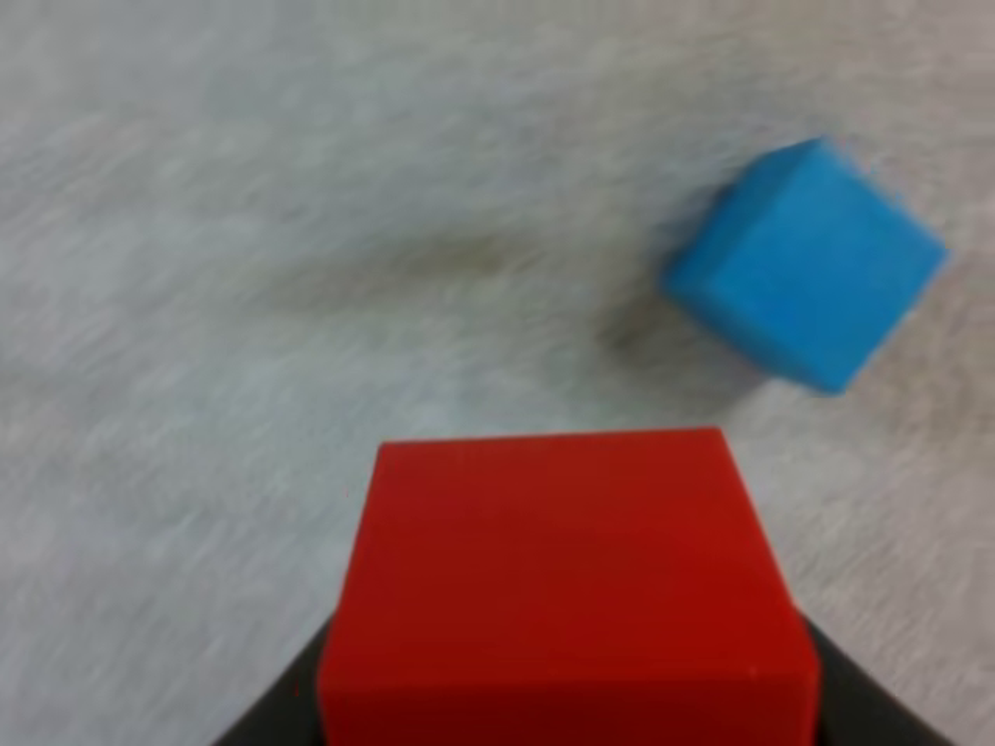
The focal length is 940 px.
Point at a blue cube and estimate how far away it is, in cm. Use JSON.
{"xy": [804, 266], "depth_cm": 19.8}
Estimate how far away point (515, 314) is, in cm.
23.0
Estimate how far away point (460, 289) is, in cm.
22.7
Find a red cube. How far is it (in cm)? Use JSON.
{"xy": [569, 585], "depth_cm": 9.0}
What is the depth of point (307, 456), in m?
0.232
